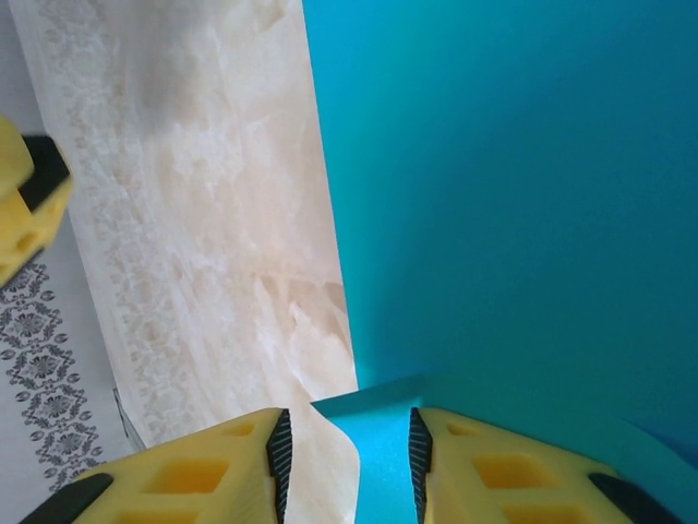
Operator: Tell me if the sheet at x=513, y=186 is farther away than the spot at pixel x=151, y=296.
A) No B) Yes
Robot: A)
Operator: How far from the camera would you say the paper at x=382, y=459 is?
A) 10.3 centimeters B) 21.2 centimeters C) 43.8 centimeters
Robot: A)
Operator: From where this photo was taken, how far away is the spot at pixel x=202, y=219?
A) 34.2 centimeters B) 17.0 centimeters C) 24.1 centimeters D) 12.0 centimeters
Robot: B)
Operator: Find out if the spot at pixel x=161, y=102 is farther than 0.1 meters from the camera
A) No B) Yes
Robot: B)
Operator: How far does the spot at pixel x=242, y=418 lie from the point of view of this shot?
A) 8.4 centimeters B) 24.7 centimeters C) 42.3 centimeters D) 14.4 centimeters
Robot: A)
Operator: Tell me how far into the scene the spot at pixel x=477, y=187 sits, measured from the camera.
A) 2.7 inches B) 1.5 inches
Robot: A)
